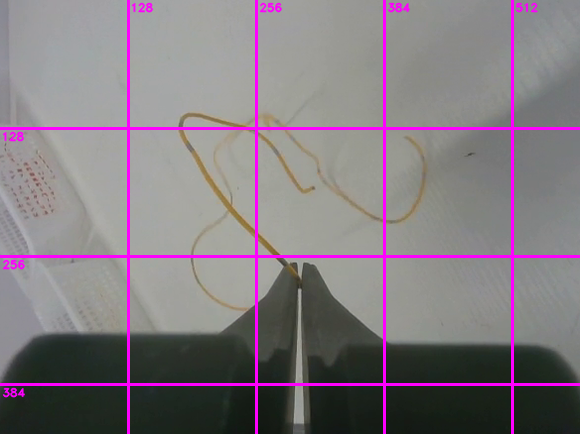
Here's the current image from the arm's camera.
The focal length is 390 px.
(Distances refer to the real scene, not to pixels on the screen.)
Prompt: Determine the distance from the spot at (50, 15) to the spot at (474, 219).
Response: 22.2 inches

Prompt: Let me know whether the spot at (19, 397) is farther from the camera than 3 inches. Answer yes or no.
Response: No

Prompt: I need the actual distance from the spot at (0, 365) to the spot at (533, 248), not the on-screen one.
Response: 38.7 inches

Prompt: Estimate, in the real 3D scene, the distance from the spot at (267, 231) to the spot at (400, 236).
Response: 5.4 inches

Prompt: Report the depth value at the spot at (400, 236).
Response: 10.3 inches

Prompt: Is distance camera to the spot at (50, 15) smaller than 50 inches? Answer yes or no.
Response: Yes

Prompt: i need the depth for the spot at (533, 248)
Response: 8.1 inches

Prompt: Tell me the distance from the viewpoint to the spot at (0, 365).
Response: 31.5 inches

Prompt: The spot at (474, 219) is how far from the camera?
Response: 8.7 inches

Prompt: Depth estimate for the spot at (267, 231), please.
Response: 14.2 inches

